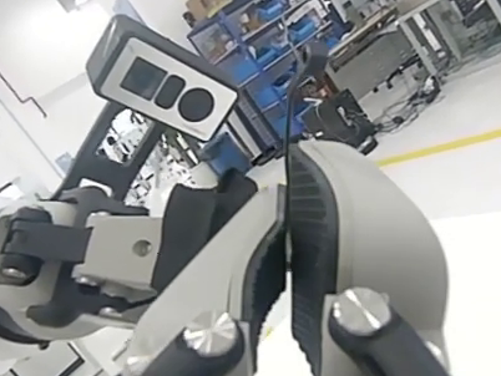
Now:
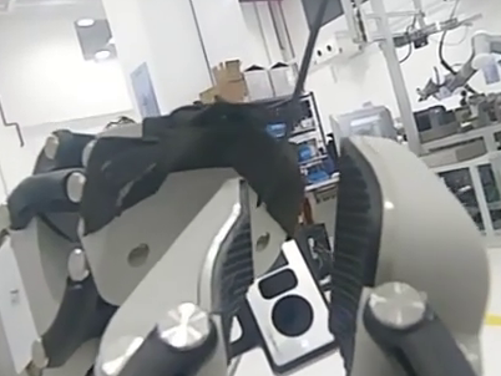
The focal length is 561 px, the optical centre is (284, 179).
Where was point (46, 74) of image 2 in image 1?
[39, 38]
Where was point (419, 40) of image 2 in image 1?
out of view
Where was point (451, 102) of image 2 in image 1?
out of view
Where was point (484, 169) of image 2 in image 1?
out of view
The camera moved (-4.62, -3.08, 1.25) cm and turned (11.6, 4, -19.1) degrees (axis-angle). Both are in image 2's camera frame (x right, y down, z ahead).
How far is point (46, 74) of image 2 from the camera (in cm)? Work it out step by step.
Match in image 1: (39, 38)
Lens distortion: small
Without the rotation = (39, 38) rotated by (-11.6, -4, 19.1) degrees = (45, 73)
Shift in x = 45 - 46 = -1 px, too small to triangulate
Depth ≈ 642.6 cm
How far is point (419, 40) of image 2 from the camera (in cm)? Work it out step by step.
Match in image 1: out of view, so can't triangulate
Depth ≈ 448.7 cm
